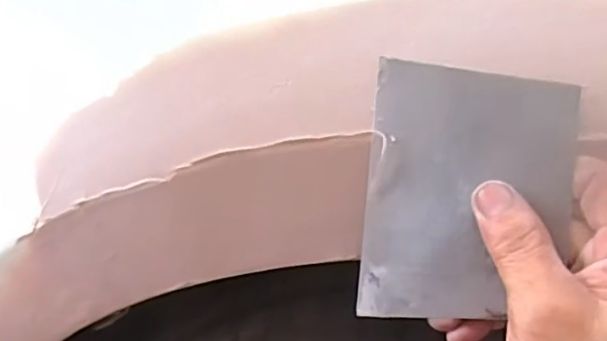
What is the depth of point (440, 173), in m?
0.266
